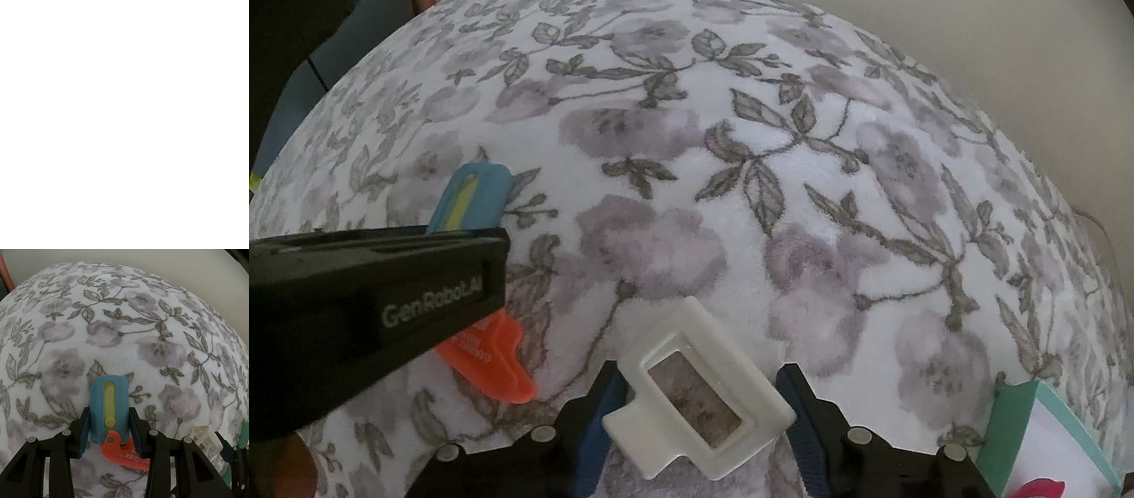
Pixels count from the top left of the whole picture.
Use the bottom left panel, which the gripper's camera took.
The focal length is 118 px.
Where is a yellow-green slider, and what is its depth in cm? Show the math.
Position in the image: (108, 410)
Opposite edges: (109, 381), (109, 430)
Size in the image = 430 - 381 = 49 px
Actual size: about 4.7 cm
Distance = focal length * actual size / size in the image = 118 * 4.7 / 49 = 11.3 cm
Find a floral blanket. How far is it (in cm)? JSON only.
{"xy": [109, 329], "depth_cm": 15.4}
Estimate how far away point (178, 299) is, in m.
0.186
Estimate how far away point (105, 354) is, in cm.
14.2
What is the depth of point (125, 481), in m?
0.098
